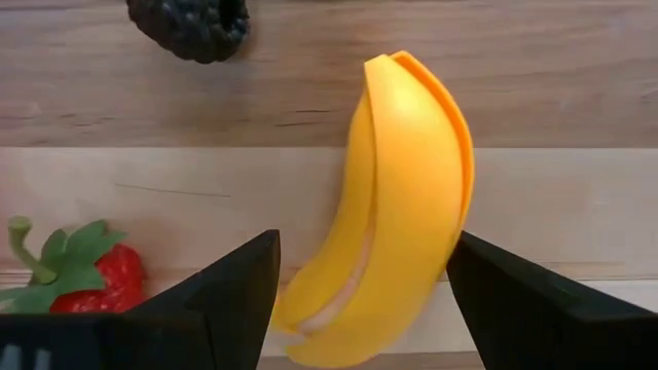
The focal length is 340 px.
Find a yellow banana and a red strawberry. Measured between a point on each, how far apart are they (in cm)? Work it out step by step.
Yellow banana: pixel (386, 206), depth ≈ 8.2 cm
Red strawberry: pixel (88, 278), depth ≈ 8.9 cm
Gap in the image plane ≈ 8.2 cm
Depth gap = 8.9 − 8.2 = 0.7 cm
Distance = √(gap in the image plane² + depth gap²) = √(8.2² + 0.7²) = 8.2 cm
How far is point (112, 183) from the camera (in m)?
0.105
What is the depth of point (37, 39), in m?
0.089
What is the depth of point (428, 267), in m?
0.090
